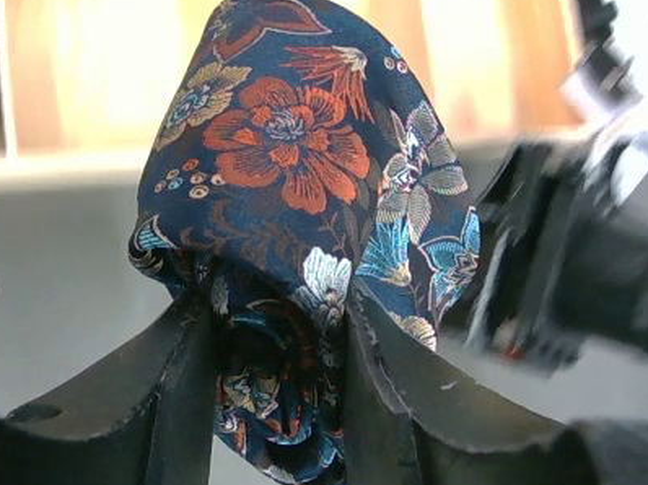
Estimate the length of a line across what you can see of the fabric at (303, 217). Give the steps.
Physical span ≈ 8.5 cm
Opposite edges: (218, 381), (393, 46)
Span in pixels = sqrt((393 - 218)^2 + (381 - 46)^2) = 378 px
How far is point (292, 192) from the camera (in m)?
0.12
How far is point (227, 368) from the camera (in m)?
0.13
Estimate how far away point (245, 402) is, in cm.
12.9
